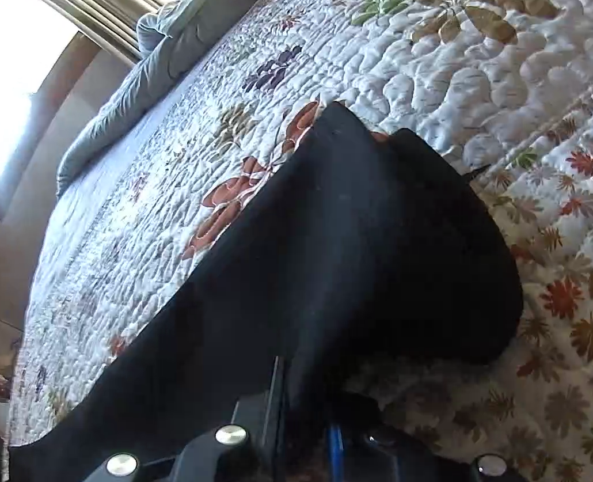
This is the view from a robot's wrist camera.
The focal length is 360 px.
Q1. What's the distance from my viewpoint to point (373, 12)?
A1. 9.7 in

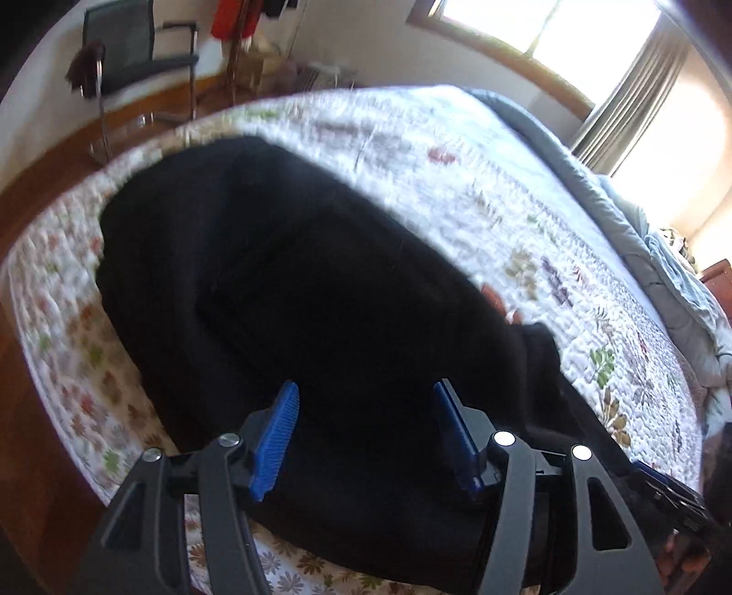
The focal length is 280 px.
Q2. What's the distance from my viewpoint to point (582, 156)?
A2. 45.5 in

